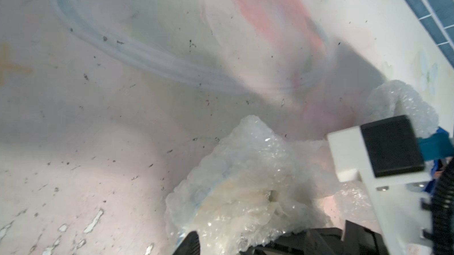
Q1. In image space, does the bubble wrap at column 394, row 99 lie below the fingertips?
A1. no

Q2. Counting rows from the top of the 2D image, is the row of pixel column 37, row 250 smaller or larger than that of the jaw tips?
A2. larger

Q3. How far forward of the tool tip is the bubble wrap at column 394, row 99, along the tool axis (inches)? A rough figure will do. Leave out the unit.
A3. 6

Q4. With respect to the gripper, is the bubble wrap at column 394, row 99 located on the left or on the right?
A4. right

